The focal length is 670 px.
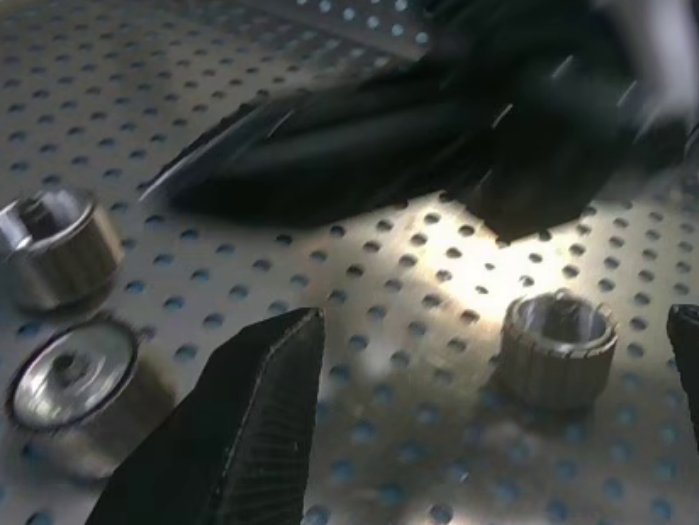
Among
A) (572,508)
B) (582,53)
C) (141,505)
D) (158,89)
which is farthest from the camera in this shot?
(158,89)

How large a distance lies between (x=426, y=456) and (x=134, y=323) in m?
0.102

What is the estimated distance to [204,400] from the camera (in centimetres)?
7.6

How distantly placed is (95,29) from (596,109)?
30.2 cm

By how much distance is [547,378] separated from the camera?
0.197 m

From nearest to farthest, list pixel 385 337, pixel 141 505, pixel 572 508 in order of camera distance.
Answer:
1. pixel 141 505
2. pixel 572 508
3. pixel 385 337

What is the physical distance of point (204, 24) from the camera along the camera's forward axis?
1.221 ft

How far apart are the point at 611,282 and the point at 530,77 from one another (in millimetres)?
130

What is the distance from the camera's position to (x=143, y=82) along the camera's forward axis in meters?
0.326

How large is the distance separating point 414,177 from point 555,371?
0.269 ft

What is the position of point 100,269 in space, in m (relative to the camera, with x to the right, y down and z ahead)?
(-0.078, 0.002, 0.217)

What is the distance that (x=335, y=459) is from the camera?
0.185 metres

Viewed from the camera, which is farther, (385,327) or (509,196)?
(385,327)

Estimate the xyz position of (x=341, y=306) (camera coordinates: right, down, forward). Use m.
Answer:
(-0.002, 0.015, 0.228)

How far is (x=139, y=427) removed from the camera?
179mm

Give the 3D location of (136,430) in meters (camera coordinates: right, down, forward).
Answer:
(-0.055, 0.044, 0.179)

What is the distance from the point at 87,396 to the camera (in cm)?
17.1

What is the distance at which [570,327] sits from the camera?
203 mm

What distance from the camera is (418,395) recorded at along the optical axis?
0.664 feet

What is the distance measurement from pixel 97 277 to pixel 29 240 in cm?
2.3

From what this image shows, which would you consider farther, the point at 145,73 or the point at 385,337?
the point at 145,73

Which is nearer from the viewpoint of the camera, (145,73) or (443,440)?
(443,440)
